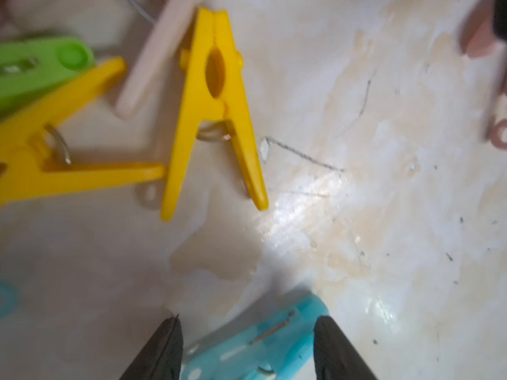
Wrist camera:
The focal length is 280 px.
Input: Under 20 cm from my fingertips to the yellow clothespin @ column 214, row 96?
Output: Yes.
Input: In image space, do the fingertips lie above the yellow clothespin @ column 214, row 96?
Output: No.
